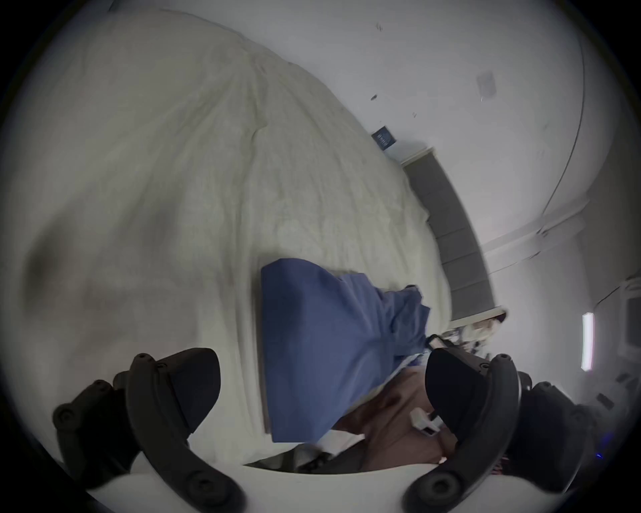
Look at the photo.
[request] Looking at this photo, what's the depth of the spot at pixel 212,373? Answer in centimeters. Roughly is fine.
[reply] 7 cm
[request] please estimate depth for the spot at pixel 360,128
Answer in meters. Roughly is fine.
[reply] 0.90 m
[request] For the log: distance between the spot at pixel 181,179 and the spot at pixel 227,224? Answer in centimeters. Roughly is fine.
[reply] 6 cm
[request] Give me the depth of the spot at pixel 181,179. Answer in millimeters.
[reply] 131 mm
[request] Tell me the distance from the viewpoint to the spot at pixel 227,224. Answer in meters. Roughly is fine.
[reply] 0.16 m
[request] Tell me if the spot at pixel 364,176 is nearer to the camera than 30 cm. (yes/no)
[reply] no
